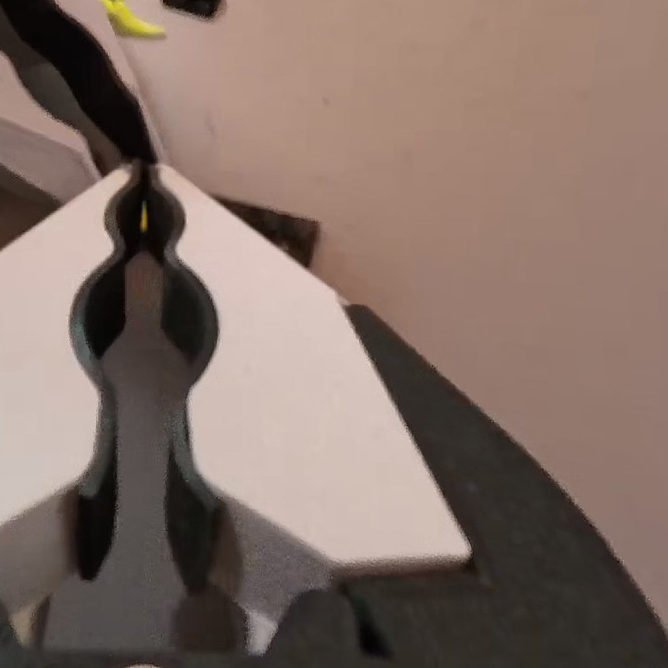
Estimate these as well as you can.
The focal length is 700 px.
more distant of the spot at x=346, y=273 / the spot at x=304, y=542 - the spot at x=346, y=273
real distance the spot at x=498, y=178 to the spot at x=374, y=242 - 35 millimetres
the spot at x=262, y=216 depth estimate - 177 millimetres
